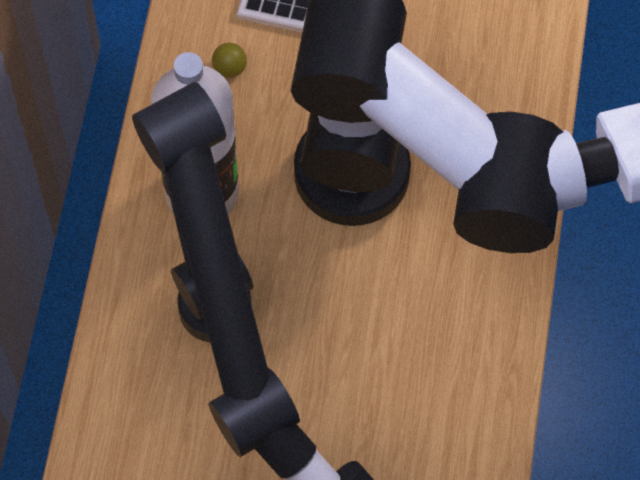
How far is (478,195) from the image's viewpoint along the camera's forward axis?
2.009m

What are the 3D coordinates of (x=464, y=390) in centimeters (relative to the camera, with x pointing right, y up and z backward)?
(16.4, -17.1, -223.3)

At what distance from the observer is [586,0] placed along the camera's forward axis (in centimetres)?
244.0

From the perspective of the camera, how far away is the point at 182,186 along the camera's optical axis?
1902 mm

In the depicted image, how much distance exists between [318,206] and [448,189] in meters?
0.162

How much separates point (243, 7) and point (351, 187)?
0.314 meters

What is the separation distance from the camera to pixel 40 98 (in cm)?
292.2

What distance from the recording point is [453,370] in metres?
2.242

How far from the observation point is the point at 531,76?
7.861 feet

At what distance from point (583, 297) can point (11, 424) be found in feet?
3.067

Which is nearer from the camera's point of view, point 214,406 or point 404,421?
point 214,406

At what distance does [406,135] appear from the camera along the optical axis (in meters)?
2.042

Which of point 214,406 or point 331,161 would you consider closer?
point 214,406

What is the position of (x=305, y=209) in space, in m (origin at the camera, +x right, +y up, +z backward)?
(-0.017, 0.036, -2.322)

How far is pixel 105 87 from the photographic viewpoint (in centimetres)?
331.6

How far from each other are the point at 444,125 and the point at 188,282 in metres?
0.341

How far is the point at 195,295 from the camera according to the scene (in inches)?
84.54

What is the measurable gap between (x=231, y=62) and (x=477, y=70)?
0.302 m

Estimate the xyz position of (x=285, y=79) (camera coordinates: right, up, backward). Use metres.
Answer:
(-0.042, 0.195, -2.391)

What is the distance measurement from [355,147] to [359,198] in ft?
0.469

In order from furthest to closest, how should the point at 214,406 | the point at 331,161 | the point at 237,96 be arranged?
the point at 237,96 → the point at 331,161 → the point at 214,406

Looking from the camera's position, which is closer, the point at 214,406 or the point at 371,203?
the point at 214,406

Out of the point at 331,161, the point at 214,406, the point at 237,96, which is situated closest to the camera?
the point at 214,406
